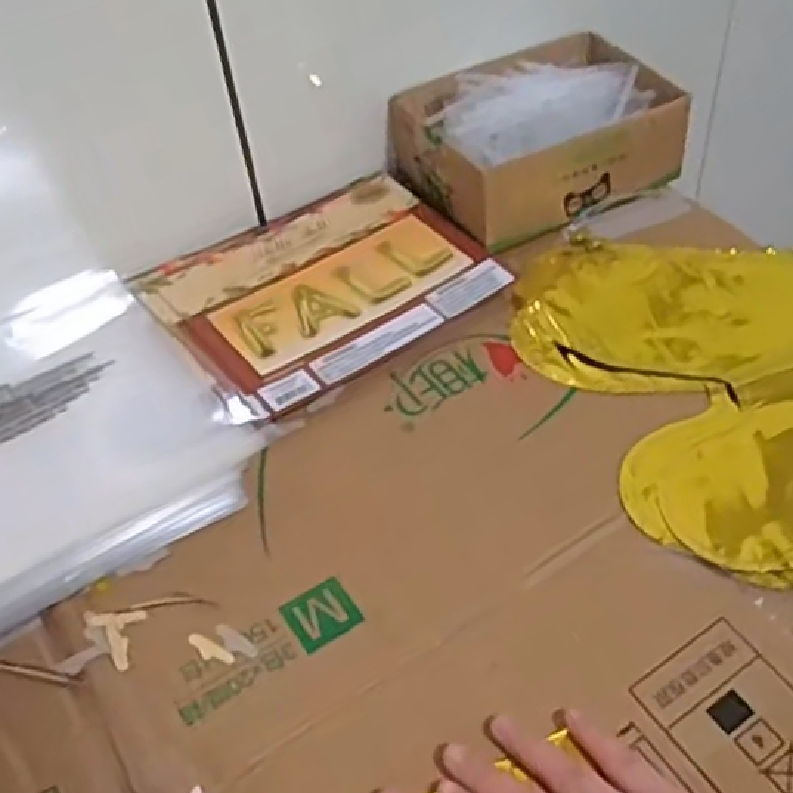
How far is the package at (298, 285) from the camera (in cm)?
64.1
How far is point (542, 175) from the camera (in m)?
0.671
